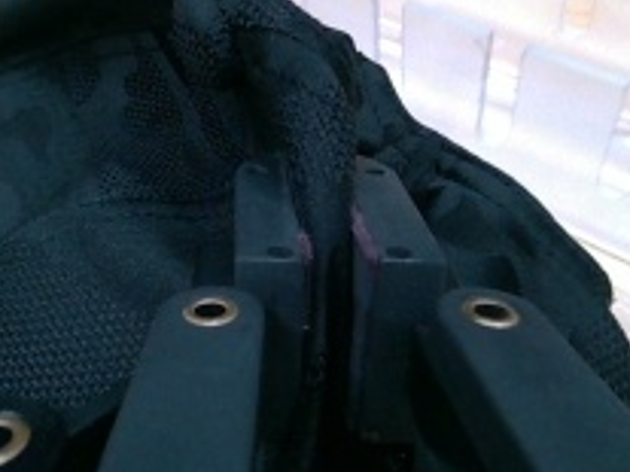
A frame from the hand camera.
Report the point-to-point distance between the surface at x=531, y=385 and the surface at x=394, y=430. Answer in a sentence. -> distance from the surface at x=531, y=385 to the surface at x=394, y=430 is roughly 2.7 cm
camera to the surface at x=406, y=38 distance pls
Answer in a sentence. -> Judging by eye, the surface at x=406, y=38 is 22.5 cm from the camera.
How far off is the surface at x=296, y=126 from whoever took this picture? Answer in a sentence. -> The surface at x=296, y=126 appears at a camera distance of 9.9 cm.
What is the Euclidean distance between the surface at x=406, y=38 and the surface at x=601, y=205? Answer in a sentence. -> The surface at x=406, y=38 and the surface at x=601, y=205 sit about 8.6 cm from each other.
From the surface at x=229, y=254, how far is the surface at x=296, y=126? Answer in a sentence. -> The surface at x=296, y=126 lies at a distance from the surface at x=229, y=254 of about 2.3 cm.
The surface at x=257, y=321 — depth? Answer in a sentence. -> The surface at x=257, y=321 is at a depth of 7.2 cm.
